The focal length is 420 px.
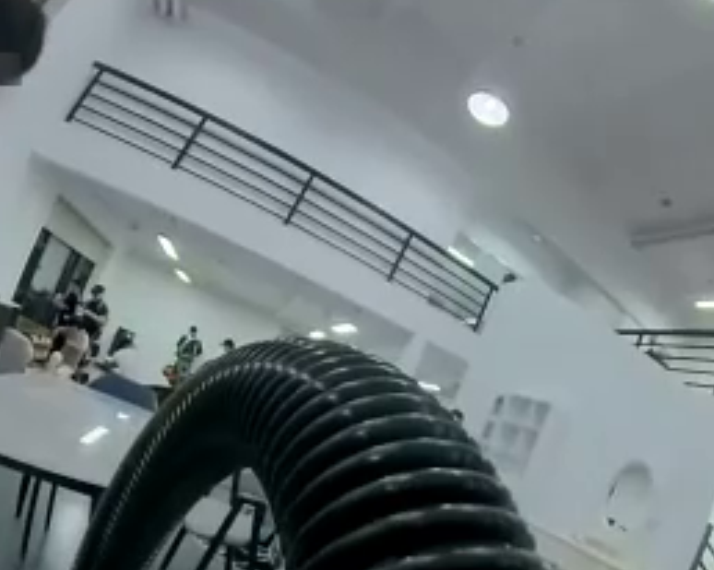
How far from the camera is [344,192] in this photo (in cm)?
592.6

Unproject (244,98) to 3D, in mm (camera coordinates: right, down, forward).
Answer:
(-1503, -2478, 5850)

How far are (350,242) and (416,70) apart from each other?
262.0cm

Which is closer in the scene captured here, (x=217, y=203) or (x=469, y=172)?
(x=217, y=203)

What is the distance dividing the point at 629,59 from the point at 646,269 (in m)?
4.408

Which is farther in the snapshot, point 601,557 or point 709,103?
point 709,103

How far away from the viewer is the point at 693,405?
8.502 feet

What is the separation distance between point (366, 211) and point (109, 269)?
520.6 centimetres

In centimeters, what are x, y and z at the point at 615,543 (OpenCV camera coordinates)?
(200.1, 194.7, 241.3)

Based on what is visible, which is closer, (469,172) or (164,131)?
(164,131)

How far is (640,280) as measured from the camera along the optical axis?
7.134m

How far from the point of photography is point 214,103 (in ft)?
18.810

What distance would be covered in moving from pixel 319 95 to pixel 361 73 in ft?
2.084

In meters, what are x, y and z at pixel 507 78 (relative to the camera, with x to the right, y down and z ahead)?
(1.834, -2.859, 5.515)

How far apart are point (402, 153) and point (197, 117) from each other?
2742 millimetres

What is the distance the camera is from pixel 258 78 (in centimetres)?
592.6

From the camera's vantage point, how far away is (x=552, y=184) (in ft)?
21.542

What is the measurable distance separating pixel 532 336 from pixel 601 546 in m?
2.732

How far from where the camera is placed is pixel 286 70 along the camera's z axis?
19.737 ft

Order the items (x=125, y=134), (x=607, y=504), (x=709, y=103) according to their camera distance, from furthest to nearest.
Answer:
(x=125, y=134) > (x=709, y=103) > (x=607, y=504)

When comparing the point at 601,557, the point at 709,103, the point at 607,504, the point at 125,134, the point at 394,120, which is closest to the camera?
the point at 601,557

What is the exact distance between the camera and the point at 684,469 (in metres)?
2.330

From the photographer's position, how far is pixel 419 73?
6030 millimetres
